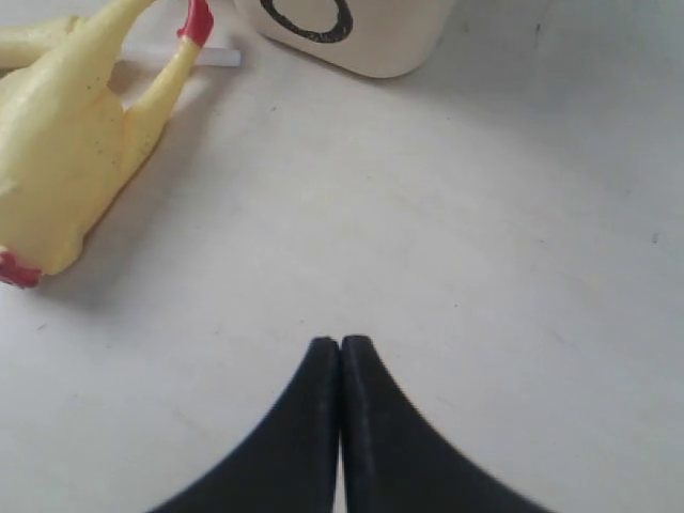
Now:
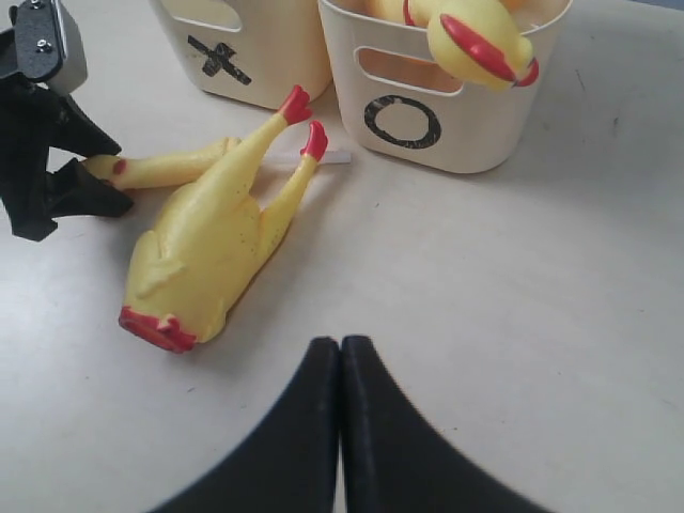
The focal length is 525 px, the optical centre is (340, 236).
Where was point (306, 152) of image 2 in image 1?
[184, 34]
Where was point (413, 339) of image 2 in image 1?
[307, 269]
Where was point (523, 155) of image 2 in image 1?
[440, 59]
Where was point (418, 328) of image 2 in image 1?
[314, 257]
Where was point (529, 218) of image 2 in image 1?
[441, 135]
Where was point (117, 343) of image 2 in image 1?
out of view
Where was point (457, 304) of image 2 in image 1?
[358, 230]
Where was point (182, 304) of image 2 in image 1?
[17, 231]
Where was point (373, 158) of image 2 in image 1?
[271, 49]
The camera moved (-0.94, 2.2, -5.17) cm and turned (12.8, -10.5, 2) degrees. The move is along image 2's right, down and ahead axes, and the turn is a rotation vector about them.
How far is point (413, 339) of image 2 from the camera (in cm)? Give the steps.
In image 1: (307, 269)
Lens distortion: small
With the camera's turn undone = (307, 269) rotated by (-12.8, 10.5, -2) degrees = (408, 391)
Parallax in y = 391 - 339 = 52 px
Pixels from centre = 391 - 236 = 155 px
Depth = (focal length * move down - pixels from centre * move ahead) / parallax = (525 * 2.2 - 155 * (-5.17)) / 52 = (1155 - (-801.35)) / 52 = 1956.35 / 52 = 37.6 cm
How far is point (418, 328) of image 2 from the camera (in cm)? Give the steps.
In image 1: (314, 257)
Lens distortion: small
With the camera's turn undone = (314, 257) rotated by (-12.8, 10.5, -2) degrees = (415, 378)
Parallax in y = 378 - 328 = 50 px
Pixels from centre = 378 - 236 = 142 px
Depth = (focal length * move down - pixels from centre * move ahead) / parallax = (525 * 2.2 - 142 * (-5.17)) / 50 = (1155 - (-734.14)) / 50 = 1889.14 / 50 = 37.8 cm
